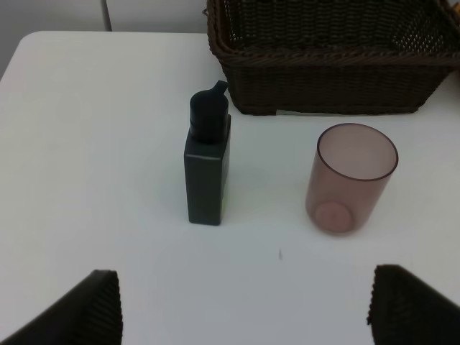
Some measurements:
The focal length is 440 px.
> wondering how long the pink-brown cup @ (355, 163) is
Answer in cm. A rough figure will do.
11 centimeters.
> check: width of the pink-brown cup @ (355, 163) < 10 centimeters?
Yes.
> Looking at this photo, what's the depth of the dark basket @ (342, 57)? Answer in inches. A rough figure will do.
18 inches.
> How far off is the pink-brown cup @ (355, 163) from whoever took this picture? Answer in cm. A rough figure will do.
42 centimeters.
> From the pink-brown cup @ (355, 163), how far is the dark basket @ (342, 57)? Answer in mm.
123 millimeters.
